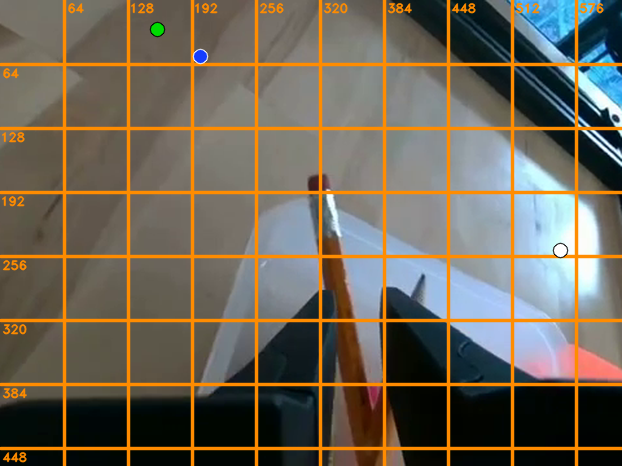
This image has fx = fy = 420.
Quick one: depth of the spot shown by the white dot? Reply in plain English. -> 0.273 m.
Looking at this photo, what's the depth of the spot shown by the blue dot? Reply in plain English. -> About 0.187 m from the camera.
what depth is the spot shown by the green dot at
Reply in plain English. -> That's 0.181 m.
